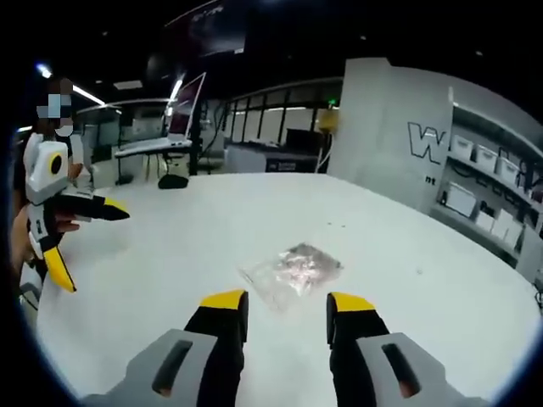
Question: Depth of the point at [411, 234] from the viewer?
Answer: 41.1cm.

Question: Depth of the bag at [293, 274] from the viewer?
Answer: 23.1cm.

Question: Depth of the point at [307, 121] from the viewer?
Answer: 346.2cm.

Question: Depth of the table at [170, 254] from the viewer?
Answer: 21.4cm.

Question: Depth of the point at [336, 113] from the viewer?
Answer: 226.5cm.

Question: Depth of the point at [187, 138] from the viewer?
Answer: 48.9cm.

